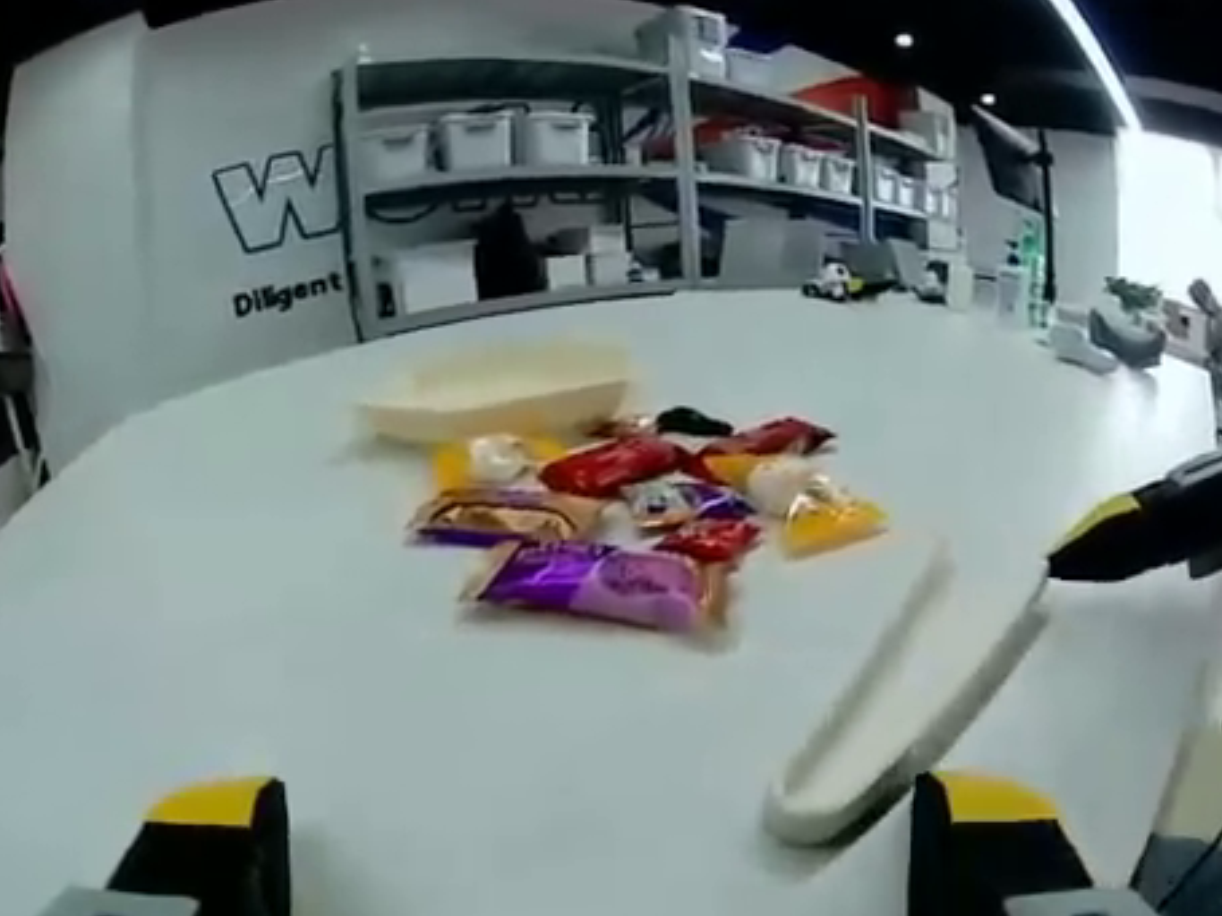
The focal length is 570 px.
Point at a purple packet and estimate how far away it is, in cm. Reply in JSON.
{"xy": [651, 589], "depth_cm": 17.9}
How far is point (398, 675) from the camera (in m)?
0.168
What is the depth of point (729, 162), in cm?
244.5
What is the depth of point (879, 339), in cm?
67.7
